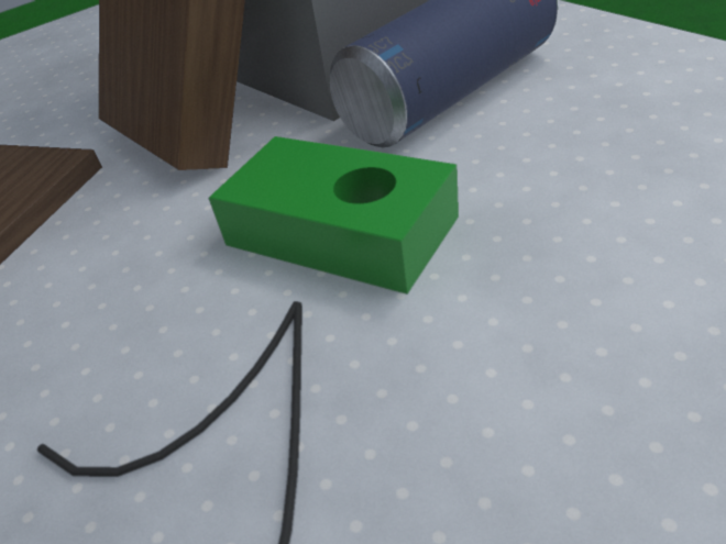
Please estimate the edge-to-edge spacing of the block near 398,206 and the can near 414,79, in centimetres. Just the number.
3
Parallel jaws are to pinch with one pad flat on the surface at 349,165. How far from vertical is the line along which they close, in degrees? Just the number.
2
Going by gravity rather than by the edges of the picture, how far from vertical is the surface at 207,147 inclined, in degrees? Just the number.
0
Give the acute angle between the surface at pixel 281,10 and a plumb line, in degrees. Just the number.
0
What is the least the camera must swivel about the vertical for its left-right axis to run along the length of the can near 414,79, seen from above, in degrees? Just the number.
45
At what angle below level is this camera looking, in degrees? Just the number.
41
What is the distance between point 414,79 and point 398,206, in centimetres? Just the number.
9
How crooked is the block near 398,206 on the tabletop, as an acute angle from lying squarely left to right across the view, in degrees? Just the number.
28
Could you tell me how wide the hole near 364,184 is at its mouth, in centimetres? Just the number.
3
